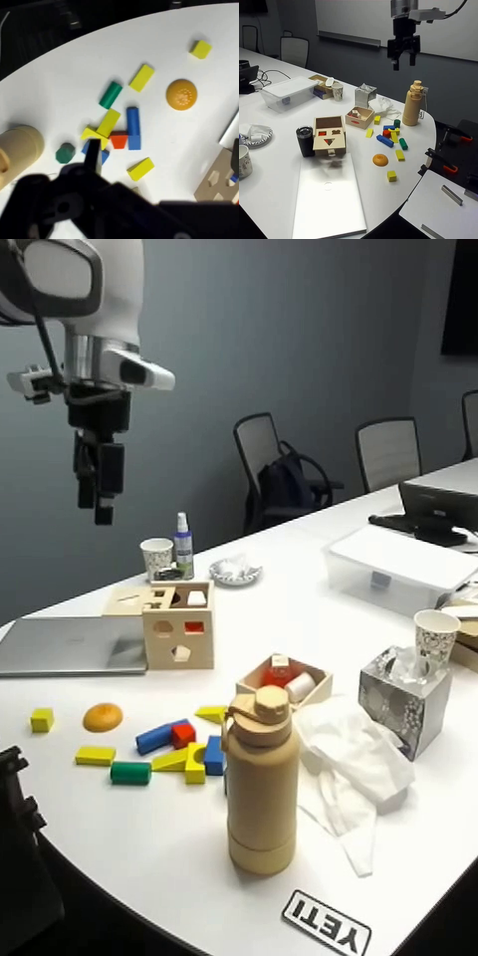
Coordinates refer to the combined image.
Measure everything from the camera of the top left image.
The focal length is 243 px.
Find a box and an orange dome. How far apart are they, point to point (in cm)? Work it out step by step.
Box: pixel (206, 192), depth ≈ 55.3 cm
Orange dome: pixel (181, 94), depth ≈ 54.4 cm
Gap in the image plane ≈ 22.9 cm
Depth gap = 55.3 - 54.4 = 0.9 cm
Total distance = √(gap in the image plane² + depth gap²) = √(22.9² + 0.9²) = 22.9 cm
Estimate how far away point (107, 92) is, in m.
0.55
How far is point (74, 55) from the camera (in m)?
0.56
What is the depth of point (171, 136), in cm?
57.4
